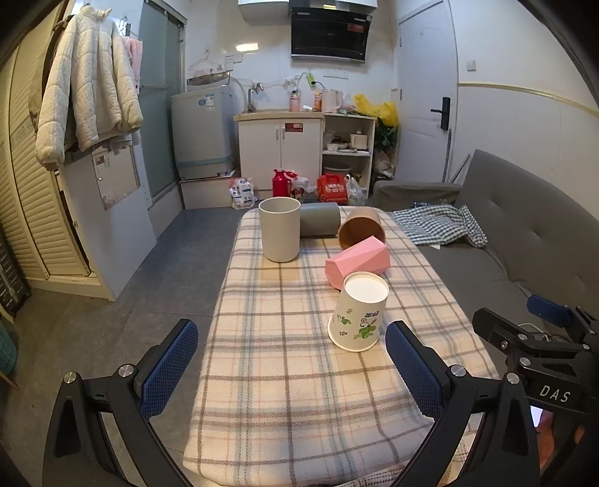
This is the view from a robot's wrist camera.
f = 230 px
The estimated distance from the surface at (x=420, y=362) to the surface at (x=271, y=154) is 2.01 metres.
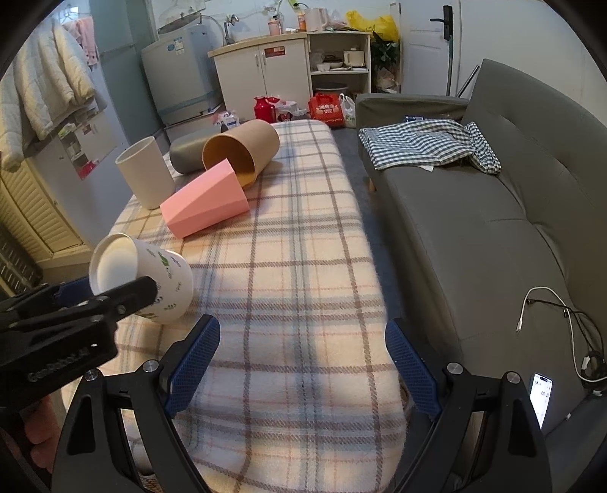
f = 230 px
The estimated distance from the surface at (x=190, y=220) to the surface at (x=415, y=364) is 0.25 metres.
